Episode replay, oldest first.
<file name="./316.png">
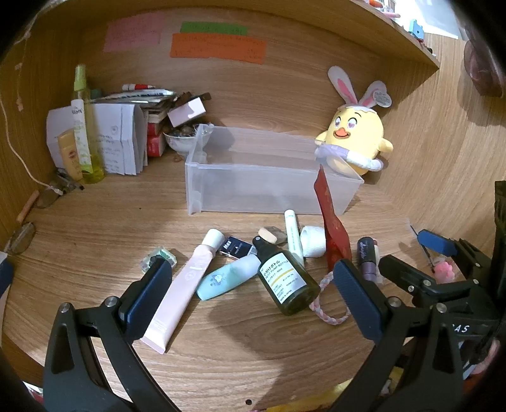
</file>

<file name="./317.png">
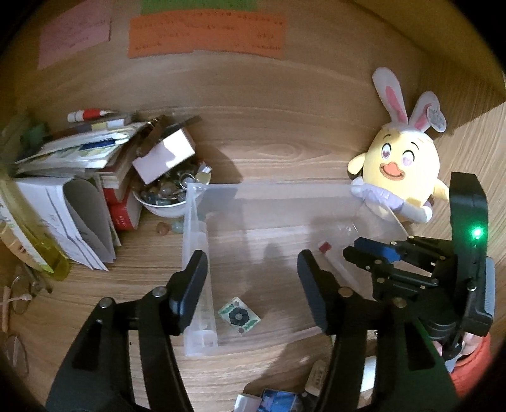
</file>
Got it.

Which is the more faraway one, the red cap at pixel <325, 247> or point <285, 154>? point <285, 154>
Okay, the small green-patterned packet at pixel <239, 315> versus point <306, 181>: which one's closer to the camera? small green-patterned packet at pixel <239, 315>
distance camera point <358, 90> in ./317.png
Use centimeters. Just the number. 25.6
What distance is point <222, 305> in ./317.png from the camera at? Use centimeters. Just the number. 18.4
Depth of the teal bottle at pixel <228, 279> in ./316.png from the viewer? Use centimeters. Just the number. 17.6
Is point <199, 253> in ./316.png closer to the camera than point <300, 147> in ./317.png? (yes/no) yes
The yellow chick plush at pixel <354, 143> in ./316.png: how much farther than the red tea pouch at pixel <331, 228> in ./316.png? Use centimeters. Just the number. 18.6
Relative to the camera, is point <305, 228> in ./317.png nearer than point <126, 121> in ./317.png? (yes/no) no
